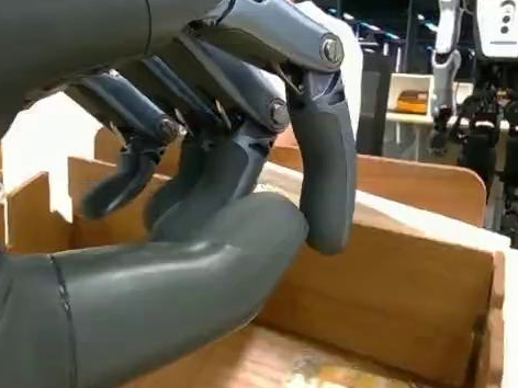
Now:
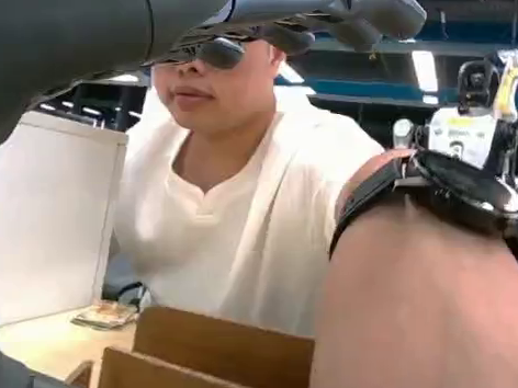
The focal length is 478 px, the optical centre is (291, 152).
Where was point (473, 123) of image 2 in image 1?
out of view
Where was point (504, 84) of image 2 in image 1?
out of view
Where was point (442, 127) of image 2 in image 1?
out of view
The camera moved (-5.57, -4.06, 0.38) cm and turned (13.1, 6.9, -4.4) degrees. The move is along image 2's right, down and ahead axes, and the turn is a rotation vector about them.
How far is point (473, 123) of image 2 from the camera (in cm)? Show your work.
Same point in image 1: out of view, so can't triangulate
Depth ≈ 190.0 cm
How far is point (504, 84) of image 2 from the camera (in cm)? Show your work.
Same point in image 1: out of view, so can't triangulate
Depth ≈ 190.9 cm
